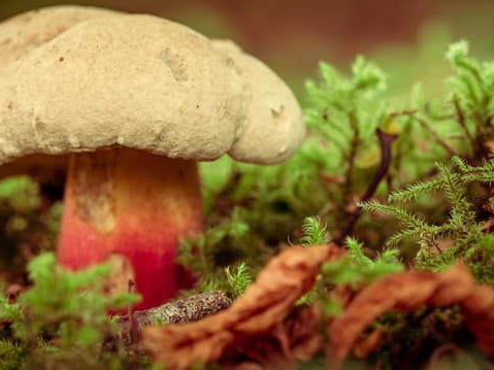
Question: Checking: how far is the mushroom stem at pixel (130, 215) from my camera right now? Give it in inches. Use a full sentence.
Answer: The depth of the mushroom stem at pixel (130, 215) is 10.4 in.

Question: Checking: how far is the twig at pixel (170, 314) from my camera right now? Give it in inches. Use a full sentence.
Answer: The depth of the twig at pixel (170, 314) is 8.5 in.

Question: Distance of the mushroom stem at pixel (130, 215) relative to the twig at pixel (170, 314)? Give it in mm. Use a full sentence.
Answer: distance from the twig at pixel (170, 314) to the mushroom stem at pixel (130, 215) is roughly 54 mm

